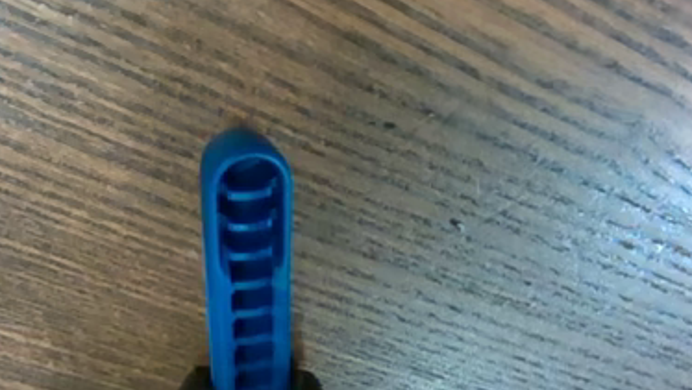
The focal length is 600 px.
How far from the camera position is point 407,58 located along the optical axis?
81mm

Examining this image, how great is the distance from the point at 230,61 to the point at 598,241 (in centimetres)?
6.3

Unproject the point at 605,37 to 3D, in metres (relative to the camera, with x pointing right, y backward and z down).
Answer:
(0.034, -0.086, -0.021)

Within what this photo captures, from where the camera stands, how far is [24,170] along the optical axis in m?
0.08

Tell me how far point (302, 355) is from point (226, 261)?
25 millimetres

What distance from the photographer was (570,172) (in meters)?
0.09

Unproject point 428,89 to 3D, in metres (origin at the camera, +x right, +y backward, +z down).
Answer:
(0.011, -0.084, -0.014)

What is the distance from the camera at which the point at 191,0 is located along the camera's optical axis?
7.3 centimetres

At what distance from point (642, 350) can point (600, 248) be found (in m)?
0.02

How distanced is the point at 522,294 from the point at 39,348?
0.08 meters

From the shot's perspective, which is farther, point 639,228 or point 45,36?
point 639,228

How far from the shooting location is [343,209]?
0.290 feet

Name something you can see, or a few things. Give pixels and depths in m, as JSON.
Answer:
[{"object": "blue ribbed handle", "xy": [248, 270], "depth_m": 0.082}]

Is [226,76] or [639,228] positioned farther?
[639,228]

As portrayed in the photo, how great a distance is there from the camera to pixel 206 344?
0.305 ft

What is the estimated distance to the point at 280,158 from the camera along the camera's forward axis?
0.260 feet

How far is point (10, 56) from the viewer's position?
71 millimetres
